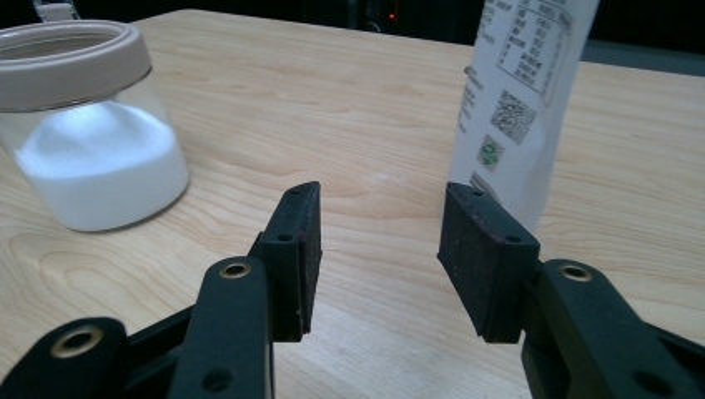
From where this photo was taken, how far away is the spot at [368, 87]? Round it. Approx. 36 cm
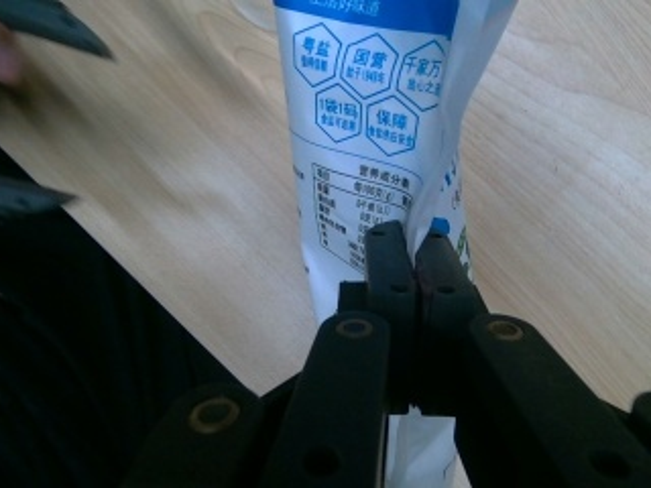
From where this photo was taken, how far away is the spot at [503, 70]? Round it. Approx. 23 cm
